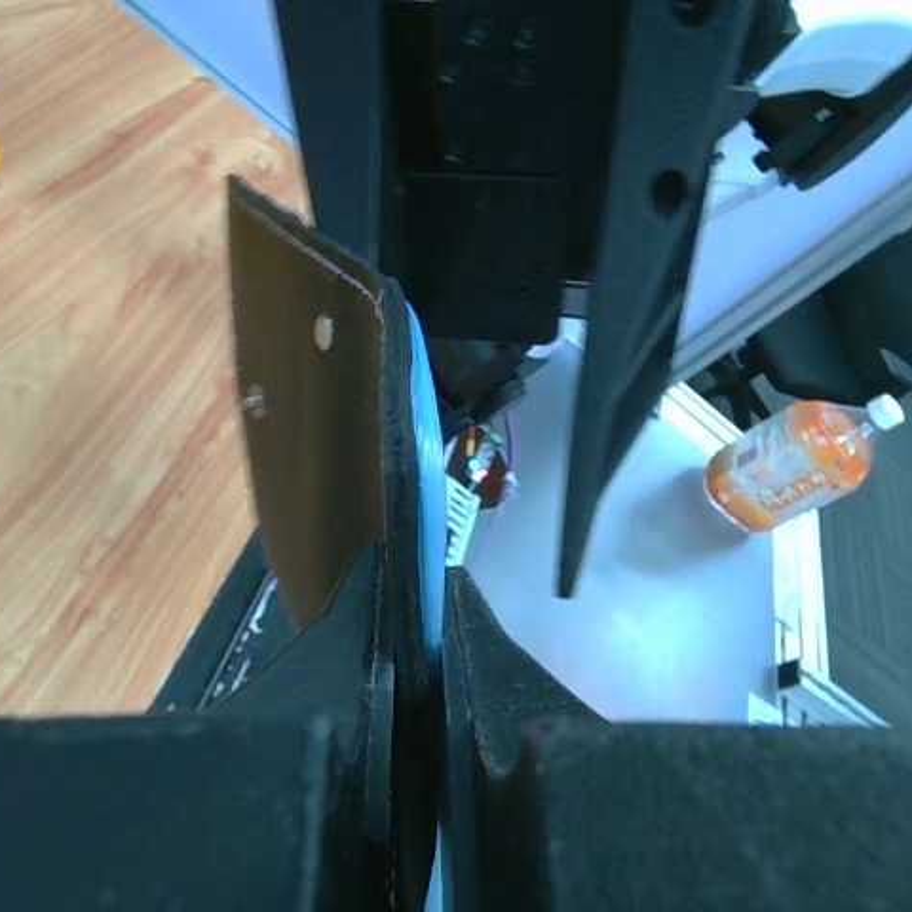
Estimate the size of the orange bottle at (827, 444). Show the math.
Physical span ≈ 20.5 cm
Edge pixels: (716, 507), (899, 405)
Span in the image = sqrt((899 - 716)^2 + (507 - 405)^2) = 210 px
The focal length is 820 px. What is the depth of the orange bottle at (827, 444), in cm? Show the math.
Depth = focal length * physical span / span in the image = 820 * 20.5 / 210 = 80.0 cm
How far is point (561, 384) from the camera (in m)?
0.854
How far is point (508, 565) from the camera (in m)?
0.682
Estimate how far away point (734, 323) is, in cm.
87.0
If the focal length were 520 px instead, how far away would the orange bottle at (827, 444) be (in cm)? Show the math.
Depth = focal length * physical span / span in the image = 520 * 20.5 / 210 = 50.8 cm
